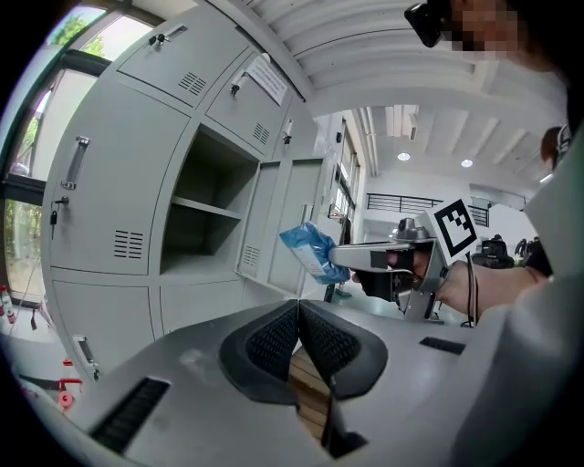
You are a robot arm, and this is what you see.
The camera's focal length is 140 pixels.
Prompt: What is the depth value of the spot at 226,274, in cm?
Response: about 43.1 cm

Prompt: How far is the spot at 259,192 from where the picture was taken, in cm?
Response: about 47.4 cm

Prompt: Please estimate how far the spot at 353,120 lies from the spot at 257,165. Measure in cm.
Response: about 470.7 cm

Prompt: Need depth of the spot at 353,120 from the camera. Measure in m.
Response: about 3.334 m

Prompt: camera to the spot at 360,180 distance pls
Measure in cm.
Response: about 577.3 cm

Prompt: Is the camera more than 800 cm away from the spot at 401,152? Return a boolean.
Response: false

